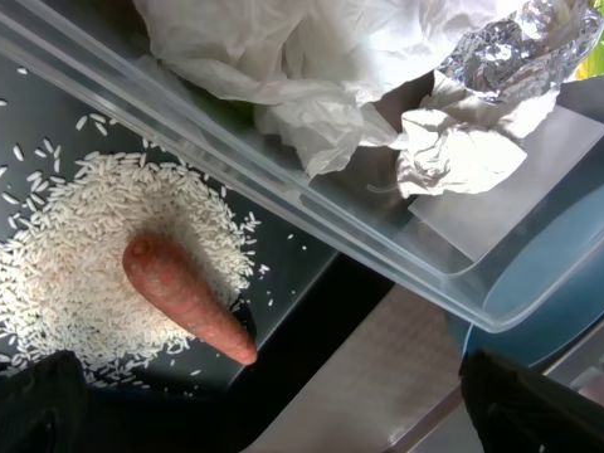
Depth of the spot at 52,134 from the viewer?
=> That's 15.3 centimetres.
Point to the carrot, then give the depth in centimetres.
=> 184,296, 18.7 centimetres
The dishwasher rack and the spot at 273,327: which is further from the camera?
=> I don't see the dishwasher rack anywhere in the frame.
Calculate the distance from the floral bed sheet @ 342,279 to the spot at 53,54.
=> No floral bed sheet in view, so I can't say.
